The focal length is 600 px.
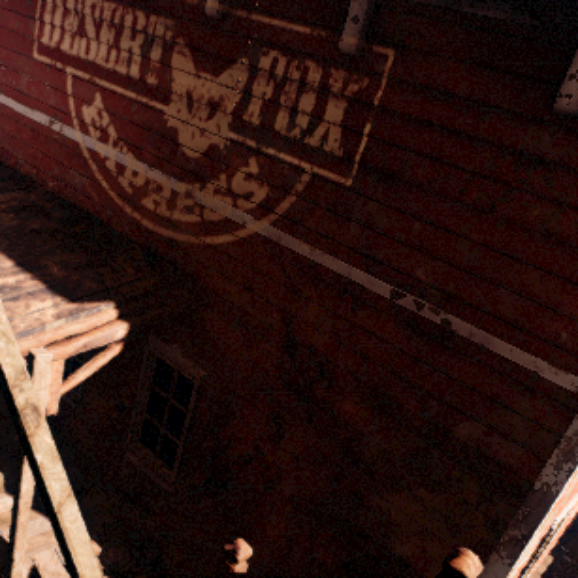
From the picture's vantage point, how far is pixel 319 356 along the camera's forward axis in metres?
5.55

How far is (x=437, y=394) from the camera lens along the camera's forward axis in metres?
4.82

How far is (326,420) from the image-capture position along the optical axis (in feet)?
18.1

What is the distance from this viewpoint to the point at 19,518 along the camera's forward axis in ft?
18.4

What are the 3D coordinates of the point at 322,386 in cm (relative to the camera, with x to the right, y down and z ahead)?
(31, 94, 551)

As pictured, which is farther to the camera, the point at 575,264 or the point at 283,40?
the point at 283,40

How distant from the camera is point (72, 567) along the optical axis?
1339 mm

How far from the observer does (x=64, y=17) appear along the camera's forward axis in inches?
298

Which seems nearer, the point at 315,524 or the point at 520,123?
the point at 520,123

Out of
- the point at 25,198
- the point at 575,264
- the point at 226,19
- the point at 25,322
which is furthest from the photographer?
the point at 25,198

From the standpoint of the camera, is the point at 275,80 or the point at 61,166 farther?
the point at 61,166

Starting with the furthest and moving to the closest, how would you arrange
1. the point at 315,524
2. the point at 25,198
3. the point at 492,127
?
the point at 25,198 → the point at 315,524 → the point at 492,127

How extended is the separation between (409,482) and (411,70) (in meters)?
3.24

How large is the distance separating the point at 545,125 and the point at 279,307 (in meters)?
2.61

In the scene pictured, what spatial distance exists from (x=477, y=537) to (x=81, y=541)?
13.5 ft

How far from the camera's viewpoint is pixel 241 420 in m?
6.19

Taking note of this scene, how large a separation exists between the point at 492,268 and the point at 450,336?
0.59 meters

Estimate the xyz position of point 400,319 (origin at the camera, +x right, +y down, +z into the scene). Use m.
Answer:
(0.90, 0.29, 5.01)

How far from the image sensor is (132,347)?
724 cm

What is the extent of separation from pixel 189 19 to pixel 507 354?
4357 millimetres

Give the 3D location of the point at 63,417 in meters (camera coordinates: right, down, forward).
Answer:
(-3.26, 1.87, 8.35)

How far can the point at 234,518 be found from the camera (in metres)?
6.33

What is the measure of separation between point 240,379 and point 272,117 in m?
2.48
